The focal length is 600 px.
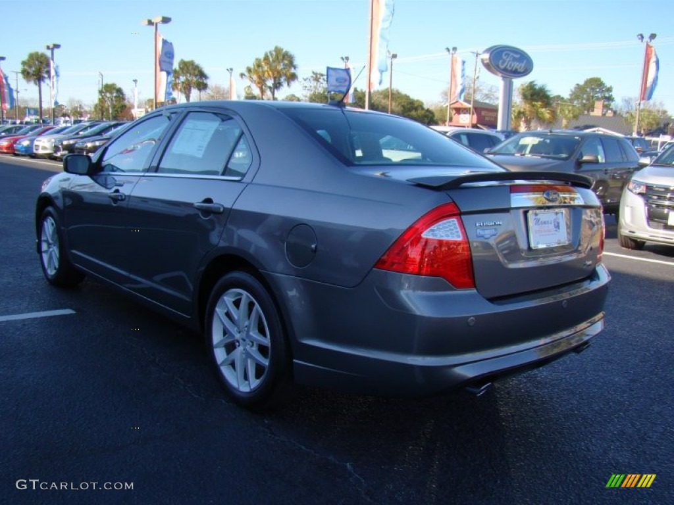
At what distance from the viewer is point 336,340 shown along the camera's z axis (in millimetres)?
2596

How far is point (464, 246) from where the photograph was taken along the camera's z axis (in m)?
2.45

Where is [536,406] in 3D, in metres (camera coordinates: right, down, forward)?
(1.09, 0.84, 3.29)

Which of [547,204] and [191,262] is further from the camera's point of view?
[191,262]

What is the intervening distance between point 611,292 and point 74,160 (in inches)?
192

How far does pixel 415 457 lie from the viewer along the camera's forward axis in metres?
2.71

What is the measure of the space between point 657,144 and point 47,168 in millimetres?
35051

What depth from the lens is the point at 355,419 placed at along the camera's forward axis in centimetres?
306

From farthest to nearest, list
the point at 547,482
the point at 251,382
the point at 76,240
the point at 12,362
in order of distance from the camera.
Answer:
1. the point at 76,240
2. the point at 12,362
3. the point at 251,382
4. the point at 547,482

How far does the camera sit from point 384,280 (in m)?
2.43

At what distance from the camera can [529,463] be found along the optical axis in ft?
8.86

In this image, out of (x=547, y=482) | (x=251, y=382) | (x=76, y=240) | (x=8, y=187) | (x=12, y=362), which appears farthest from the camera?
(x=8, y=187)

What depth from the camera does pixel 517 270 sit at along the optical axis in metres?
2.62

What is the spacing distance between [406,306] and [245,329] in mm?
1016

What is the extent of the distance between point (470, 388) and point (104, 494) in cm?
154

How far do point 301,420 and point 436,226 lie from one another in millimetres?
1268

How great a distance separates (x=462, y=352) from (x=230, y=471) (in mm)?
1102

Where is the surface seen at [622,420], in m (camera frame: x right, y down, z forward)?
(1.49, 0.88, 3.13)

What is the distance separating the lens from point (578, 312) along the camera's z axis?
2932 mm

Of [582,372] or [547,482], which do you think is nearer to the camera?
[547,482]

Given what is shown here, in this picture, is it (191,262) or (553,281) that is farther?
(191,262)

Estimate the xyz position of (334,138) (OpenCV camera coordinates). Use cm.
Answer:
(-2, -60, 313)

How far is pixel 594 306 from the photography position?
3066 mm
